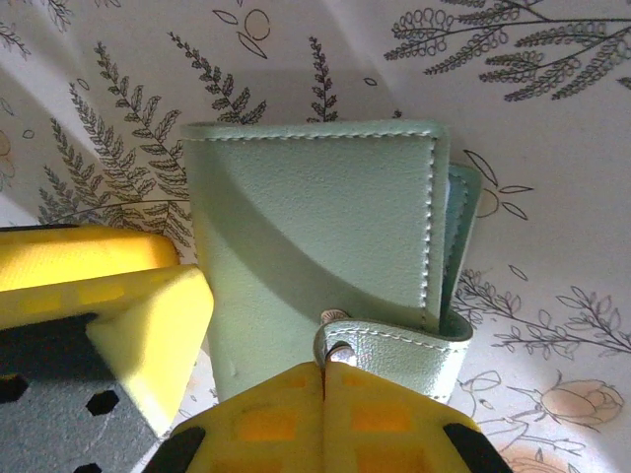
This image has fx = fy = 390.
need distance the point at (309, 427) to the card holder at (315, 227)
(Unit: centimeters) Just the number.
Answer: 4.9
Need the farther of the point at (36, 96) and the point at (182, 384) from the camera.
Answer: point at (36, 96)
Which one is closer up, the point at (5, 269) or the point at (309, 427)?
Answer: point at (309, 427)
